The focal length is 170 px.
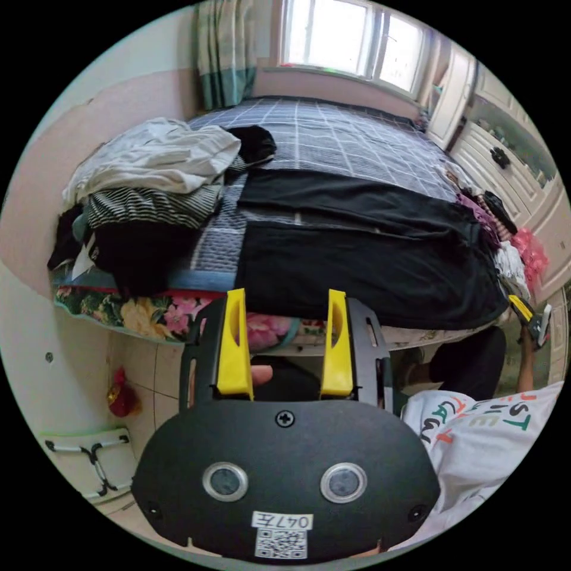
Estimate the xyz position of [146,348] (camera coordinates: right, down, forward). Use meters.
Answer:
(-0.750, 0.312, 0.670)

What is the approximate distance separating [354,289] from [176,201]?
32.8 centimetres

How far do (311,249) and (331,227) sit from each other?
0.243ft

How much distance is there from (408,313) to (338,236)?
205mm

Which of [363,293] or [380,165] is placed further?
[380,165]

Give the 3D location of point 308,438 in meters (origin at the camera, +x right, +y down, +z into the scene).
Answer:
(0.007, 0.047, 0.041)

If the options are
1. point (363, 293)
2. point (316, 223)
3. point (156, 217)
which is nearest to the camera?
point (156, 217)

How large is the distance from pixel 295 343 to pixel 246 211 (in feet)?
0.925

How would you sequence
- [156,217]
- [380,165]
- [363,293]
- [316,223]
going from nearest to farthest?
[156,217] < [363,293] < [316,223] < [380,165]

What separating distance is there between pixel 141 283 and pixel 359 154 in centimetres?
84.6

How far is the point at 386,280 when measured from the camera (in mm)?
288

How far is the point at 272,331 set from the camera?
262mm

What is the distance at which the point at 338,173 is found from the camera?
1.392ft

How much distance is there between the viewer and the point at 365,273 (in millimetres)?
291

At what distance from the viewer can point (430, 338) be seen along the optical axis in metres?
0.288

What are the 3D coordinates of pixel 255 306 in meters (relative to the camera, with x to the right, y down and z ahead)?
(-0.049, 0.025, 0.258)

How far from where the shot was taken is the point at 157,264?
0.227 metres

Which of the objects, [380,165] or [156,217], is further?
[380,165]

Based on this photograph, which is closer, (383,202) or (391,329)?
(391,329)

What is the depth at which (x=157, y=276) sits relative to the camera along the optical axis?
23.7cm

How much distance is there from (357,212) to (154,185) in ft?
1.369

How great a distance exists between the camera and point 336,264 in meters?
0.292

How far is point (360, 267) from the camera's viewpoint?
0.969 ft
